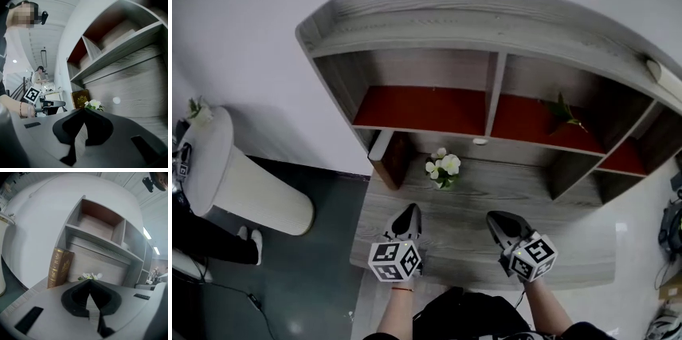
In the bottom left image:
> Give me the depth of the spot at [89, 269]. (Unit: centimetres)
35.7 cm
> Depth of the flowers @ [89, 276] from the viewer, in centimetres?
23.2 cm
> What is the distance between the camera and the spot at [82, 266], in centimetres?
35.3 cm
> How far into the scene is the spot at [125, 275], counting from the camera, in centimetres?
37.7 cm
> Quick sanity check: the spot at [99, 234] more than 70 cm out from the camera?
No
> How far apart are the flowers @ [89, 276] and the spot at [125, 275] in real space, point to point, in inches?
16.4 in
